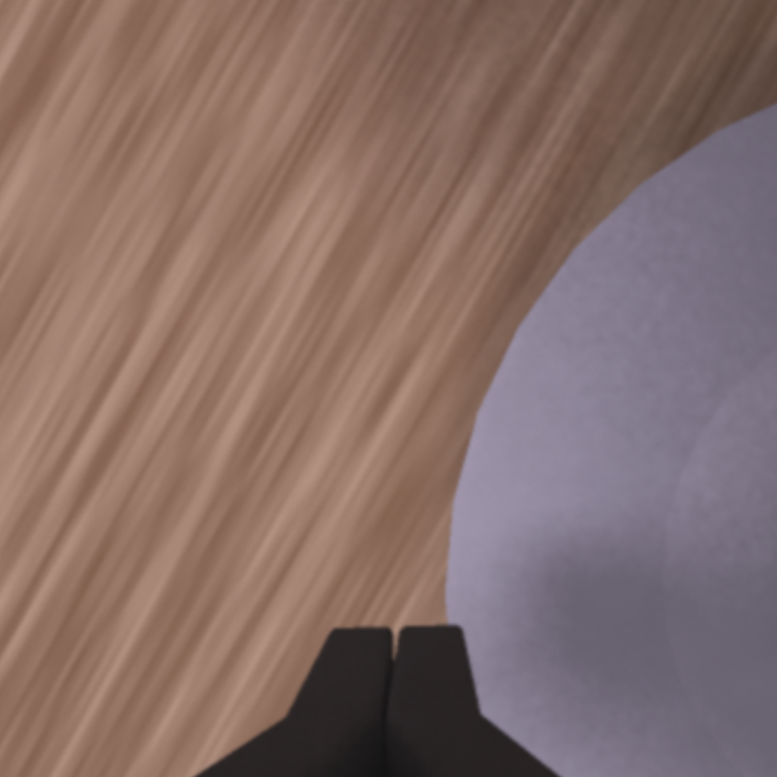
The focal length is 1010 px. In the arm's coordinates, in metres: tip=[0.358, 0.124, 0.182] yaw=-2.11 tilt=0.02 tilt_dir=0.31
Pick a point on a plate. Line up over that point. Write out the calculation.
Plate: at (762, 431)
Spot straight below the gripper: (430, 527)
Error right in the image ≈ 0.074 m
Error up in the image ≈ 0.021 m
Image right, in the arm's axes = (cos(yaw), sin(yaw)) = (cos(-2.11), sin(-2.11)) = (-0.513, -0.858)
Image up, in the arm's axes = (-sin(yaw), cos(yaw)) = (0.858, -0.513)
Move = error right * image right + error up * image up = 0.074 * (-0.513, -0.858) + 0.021 * (0.858, -0.513) = (-0.020, -0.074) m
Goal = tip + move = (0.358, 0.124) + (-0.020, -0.074) = (0.338, 0.050) m
Distance to move = sqrt((-0.020)^2 + (-0.074)^2) = 0.077 m
Lined up before the move (within 0.02 m)? 0.077 >= 0.02, so no
